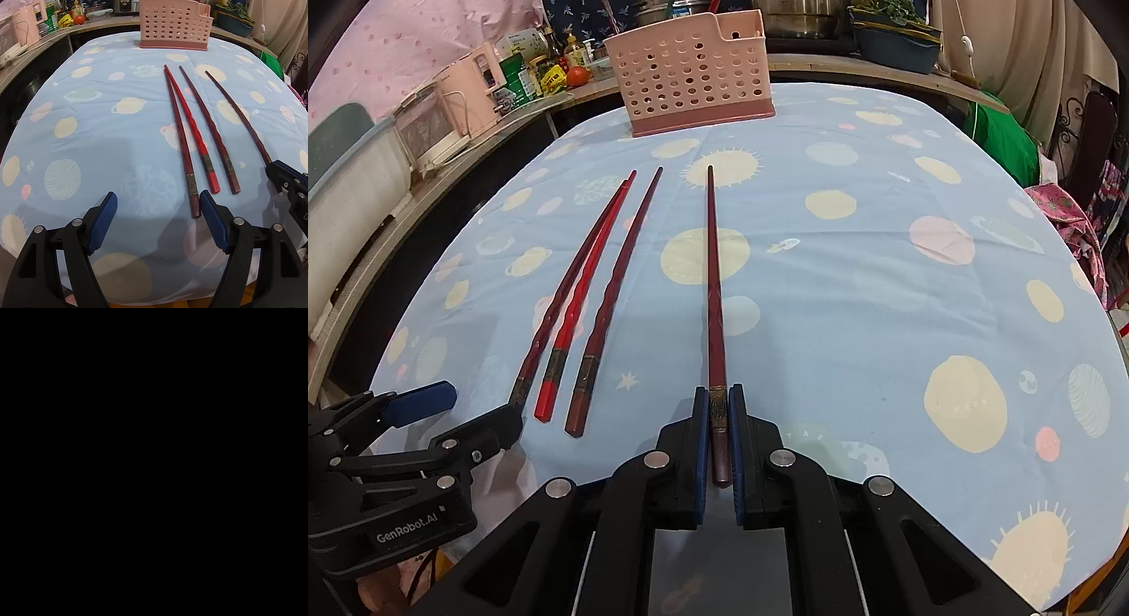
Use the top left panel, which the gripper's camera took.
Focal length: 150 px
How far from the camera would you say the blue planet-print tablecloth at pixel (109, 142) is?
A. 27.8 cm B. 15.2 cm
B.
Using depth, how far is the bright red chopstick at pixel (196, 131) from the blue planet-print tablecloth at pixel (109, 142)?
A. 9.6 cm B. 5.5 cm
A.
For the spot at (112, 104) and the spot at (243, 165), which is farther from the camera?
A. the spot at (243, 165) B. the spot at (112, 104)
B.
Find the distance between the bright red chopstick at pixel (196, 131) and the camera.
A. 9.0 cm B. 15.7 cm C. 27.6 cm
B.
